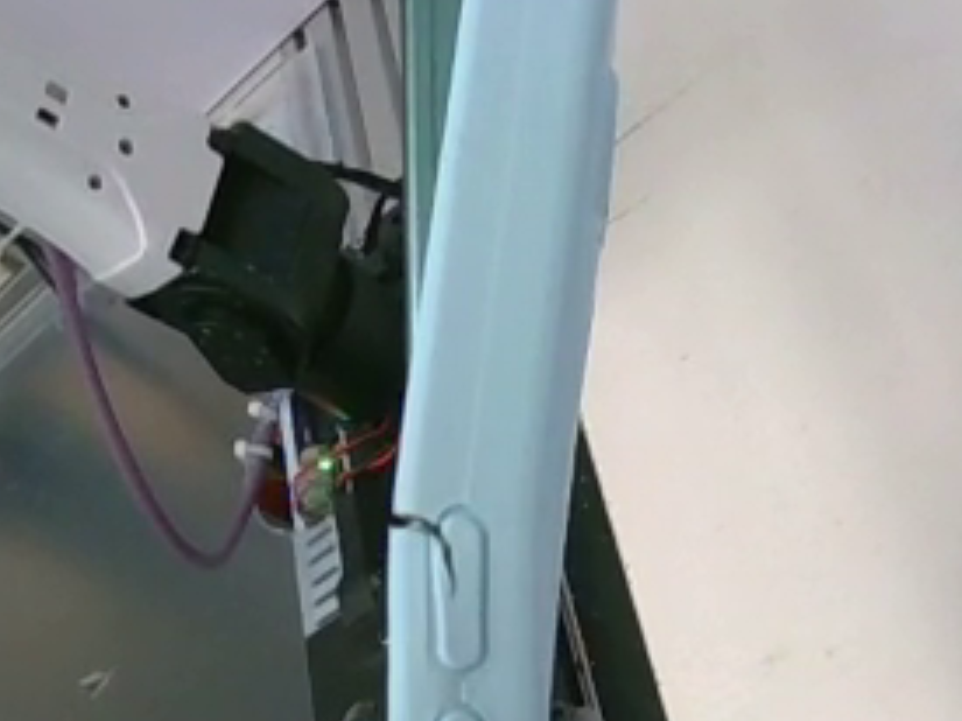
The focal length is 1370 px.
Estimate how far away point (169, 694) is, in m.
0.669
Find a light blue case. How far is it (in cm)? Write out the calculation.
Location: (501, 330)
Opposite edges: (394, 547), (562, 556)
Size in the image = sqrt((562 - 394)^2 + (556 - 547)^2) = 168 px
True size ≈ 1.2 cm
Depth = focal length * true size / size in the image = 1370 * 1.2 / 168 = 9.8 cm
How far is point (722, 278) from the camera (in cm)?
53.1
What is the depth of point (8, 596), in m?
0.807
